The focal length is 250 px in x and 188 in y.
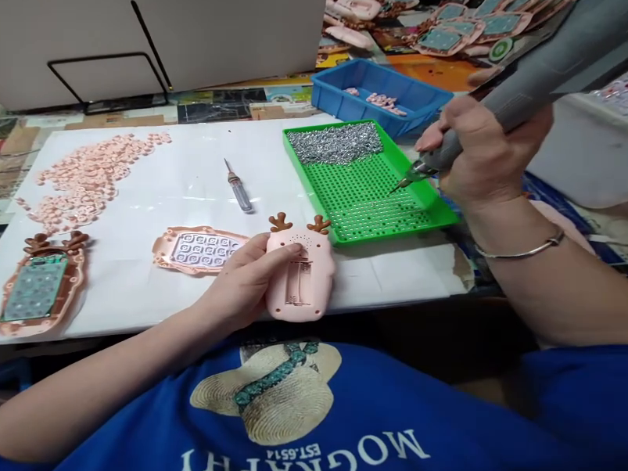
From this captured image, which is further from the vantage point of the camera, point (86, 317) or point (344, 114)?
point (344, 114)

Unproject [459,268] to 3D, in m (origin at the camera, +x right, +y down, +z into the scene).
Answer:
(0.164, 0.049, 0.325)

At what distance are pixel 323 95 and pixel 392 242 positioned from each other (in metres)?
0.343

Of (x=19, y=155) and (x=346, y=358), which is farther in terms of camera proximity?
(x=19, y=155)

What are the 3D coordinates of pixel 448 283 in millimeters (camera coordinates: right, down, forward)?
(146, 69, 312)

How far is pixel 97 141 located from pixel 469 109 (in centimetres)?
48.3

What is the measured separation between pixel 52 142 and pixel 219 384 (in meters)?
0.512

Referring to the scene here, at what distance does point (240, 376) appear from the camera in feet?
0.671

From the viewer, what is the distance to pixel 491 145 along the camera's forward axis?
18.6 centimetres

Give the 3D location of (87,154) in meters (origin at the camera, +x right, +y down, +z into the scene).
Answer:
(-0.348, -0.164, 0.316)

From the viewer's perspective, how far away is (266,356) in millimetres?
225

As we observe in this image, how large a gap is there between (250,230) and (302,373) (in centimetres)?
19.8

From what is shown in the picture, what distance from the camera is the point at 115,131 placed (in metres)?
0.348

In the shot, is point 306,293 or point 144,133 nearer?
point 306,293

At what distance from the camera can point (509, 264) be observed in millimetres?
263

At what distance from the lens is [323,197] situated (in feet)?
1.085

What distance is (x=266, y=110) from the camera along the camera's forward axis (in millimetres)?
417

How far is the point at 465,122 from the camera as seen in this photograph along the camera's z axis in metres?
0.179

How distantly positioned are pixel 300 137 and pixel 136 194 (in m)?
0.261

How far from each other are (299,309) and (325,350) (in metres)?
0.049

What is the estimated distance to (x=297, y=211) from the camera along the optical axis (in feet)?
1.084
